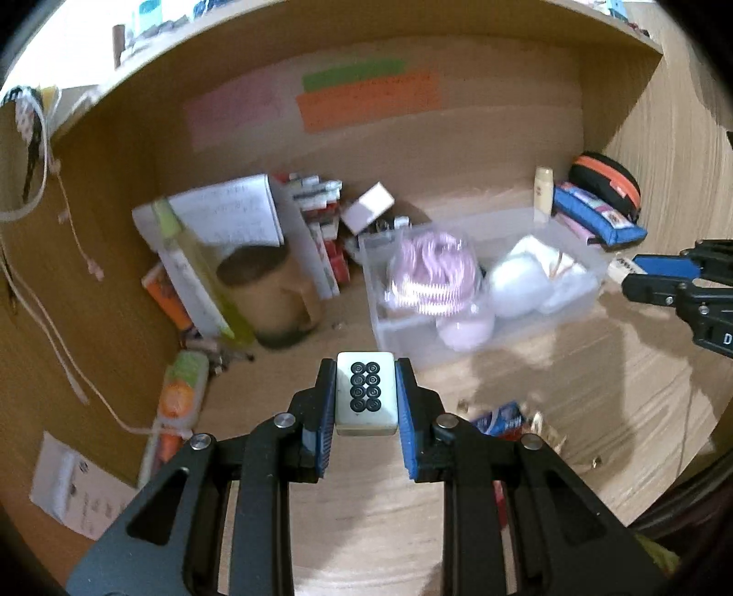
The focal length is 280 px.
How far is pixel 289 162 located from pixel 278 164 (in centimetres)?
1.7

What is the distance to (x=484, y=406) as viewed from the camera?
218 mm

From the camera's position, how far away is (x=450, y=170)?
41.0cm

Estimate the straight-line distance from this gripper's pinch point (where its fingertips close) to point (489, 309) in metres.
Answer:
0.141

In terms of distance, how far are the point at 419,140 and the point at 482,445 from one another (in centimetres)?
42.1

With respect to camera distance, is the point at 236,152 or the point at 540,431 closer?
the point at 540,431

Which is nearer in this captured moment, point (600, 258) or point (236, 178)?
point (600, 258)

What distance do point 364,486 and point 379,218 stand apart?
1.070 feet

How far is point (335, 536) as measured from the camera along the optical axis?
15.5 cm

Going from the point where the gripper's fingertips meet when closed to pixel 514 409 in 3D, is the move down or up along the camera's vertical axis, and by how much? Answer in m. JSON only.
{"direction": "down", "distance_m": 0.056}

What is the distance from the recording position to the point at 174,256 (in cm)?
25.3

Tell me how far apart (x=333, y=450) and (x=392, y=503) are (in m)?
0.071

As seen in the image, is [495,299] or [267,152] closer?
[495,299]

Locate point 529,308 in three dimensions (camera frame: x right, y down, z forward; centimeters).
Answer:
(15.2, 1.1, 23.0)

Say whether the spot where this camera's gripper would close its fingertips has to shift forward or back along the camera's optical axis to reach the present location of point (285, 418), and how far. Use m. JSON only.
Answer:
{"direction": "back", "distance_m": 0.052}

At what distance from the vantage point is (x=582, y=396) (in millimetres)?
190

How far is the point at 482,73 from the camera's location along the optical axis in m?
0.308

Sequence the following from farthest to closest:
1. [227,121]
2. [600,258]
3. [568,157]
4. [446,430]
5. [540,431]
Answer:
[568,157], [227,121], [600,258], [540,431], [446,430]

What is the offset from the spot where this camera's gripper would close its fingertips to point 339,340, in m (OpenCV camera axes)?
(-0.030, 0.017, 0.192)

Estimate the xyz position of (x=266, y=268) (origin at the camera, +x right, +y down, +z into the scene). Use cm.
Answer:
(-10.0, -2.8, 26.8)

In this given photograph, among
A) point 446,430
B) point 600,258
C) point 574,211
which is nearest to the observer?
point 446,430

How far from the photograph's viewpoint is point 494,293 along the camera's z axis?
23.3cm

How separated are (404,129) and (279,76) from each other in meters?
0.203

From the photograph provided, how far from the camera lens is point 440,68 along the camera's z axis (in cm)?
30.6

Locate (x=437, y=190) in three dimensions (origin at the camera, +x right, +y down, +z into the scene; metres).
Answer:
(0.117, -0.173, 0.429)

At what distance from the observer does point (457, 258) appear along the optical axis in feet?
0.799

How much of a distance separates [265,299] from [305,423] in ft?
0.719
